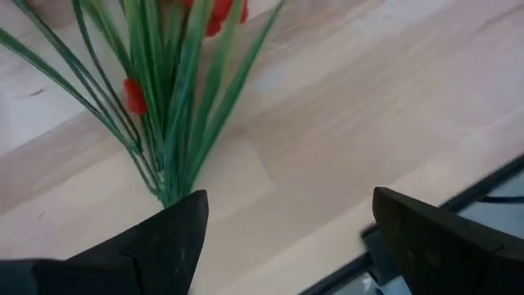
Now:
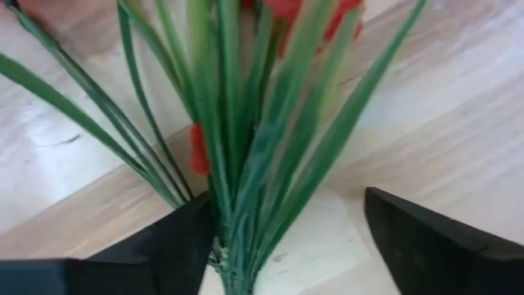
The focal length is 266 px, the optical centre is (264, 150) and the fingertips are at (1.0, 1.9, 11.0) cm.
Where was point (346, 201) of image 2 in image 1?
[253, 141]
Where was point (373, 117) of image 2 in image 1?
[269, 81]
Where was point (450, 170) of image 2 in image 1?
[325, 120]
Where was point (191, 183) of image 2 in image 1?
[136, 126]
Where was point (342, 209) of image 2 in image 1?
[251, 147]
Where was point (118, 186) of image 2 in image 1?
[76, 132]
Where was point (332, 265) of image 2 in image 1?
[248, 191]
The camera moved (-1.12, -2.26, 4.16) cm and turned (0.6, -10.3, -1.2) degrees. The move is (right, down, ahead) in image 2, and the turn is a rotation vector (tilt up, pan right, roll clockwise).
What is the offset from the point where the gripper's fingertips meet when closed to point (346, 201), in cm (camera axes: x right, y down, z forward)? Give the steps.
In image 1: (253, 141)
Lens distortion: small
Without the rotation = (253, 141) rotated by (-0.6, 10.3, 1.2) degrees = (301, 144)
Parallax in y = 144 − 201 = -57 px
Pixels from centre = 144 − 150 = -6 px
Depth = (focal length × move down − pixels from centre × move ahead) / parallax = (266 × (-2.26) − (-6) × 4.16) / (-57) = (-601.16 − (-24.96)) / (-57) = -576.2 / (-57) = 10.1 cm
Right of the camera = (x − centre x) × depth / focal length = (346 − 264) × 10.1 / 266 = 3.1 cm
Down from the camera = (y − centre y) × depth / focal length = (201 − 150) × 10.1 / 266 = 1.9 cm
Offset = (right, down, depth) − fingertips = (3.1, 1.9, 10.1) − (1.0, 1.9, 11.0) = (2.1, 0.0, -0.9) cm
Is that point where the fingertips would close? maybe
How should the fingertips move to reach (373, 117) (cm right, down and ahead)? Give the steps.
In image 1: (269, 81)
Lens distortion: small
Without the rotation = (269, 81) rotated by (-0.6, 10.3, 1.2) degrees = (319, 83)
Parallax in x = 319 − 373 = -54 px
Pixels from centre = 319 − 264 = 55 px
Depth = (focal length × move right − pixels from centre × move ahead) / parallax = (266 × (-1.12) − 55 × 4.16) / (-54) = (-297.92 − 228.8) / (-54) = -526.72 / (-54) = 9.8 cm
Right of the camera = (x − centre x) × depth / focal length = (373 − 264) × 9.8 / 266 = 4.0 cm
Down from the camera = (y − centre y) × depth / focal length = (117 − 150) × 9.8 / 266 = -1.2 cm
Offset = (right, down, depth) − fingertips = (4.0, -1.2, 9.8) − (1.0, 1.9, 11.0) = (3.0, -3.1, -1.2) cm
Is that point where the fingertips would close? no
